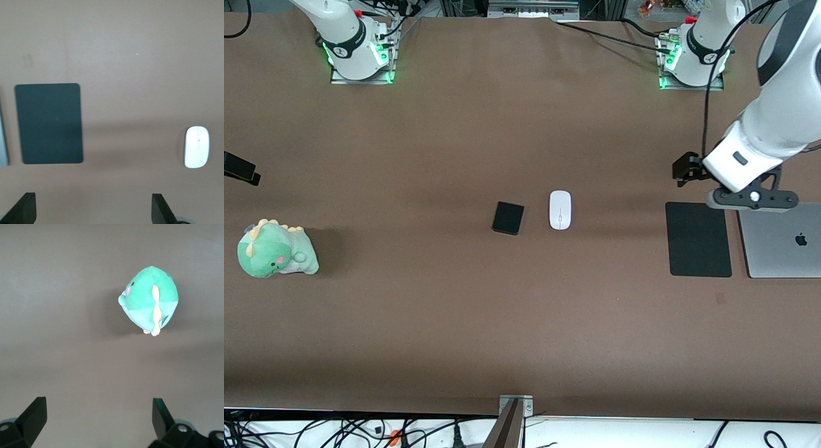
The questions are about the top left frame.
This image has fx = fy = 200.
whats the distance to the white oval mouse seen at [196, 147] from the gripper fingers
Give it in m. 0.410 metres
